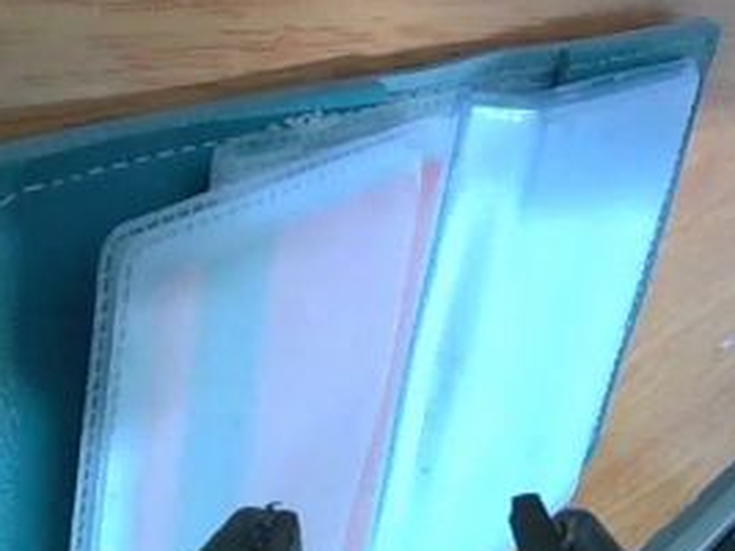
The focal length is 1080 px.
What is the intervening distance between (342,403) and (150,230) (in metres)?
0.05

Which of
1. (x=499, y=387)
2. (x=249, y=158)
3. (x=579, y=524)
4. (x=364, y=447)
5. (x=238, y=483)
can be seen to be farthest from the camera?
(x=499, y=387)

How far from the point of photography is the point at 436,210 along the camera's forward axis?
0.494 feet

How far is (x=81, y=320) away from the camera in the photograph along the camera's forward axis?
0.11 meters

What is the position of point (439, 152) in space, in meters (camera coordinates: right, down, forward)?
(0.010, -0.017, 0.144)

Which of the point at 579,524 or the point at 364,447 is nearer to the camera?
the point at 579,524

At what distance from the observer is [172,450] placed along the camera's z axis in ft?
0.39

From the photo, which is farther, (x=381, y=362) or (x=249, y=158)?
(x=381, y=362)

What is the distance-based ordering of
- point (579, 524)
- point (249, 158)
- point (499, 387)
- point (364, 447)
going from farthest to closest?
point (499, 387) > point (364, 447) > point (249, 158) > point (579, 524)

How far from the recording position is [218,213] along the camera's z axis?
10.8 centimetres

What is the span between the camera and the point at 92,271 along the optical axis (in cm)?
10.5

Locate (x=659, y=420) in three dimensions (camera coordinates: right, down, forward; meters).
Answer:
(0.084, 0.041, 0.311)

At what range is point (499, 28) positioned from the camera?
0.15m

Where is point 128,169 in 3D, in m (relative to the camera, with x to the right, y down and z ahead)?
(-0.023, -0.010, 0.104)

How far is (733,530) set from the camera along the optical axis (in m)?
0.44

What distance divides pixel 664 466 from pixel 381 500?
193mm

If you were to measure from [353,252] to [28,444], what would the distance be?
4.4cm

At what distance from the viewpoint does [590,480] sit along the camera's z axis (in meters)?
0.28

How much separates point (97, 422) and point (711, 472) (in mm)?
338

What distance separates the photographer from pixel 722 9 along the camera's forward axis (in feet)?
0.71

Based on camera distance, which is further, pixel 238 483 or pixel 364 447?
pixel 364 447

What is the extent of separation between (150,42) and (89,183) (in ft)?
0.05
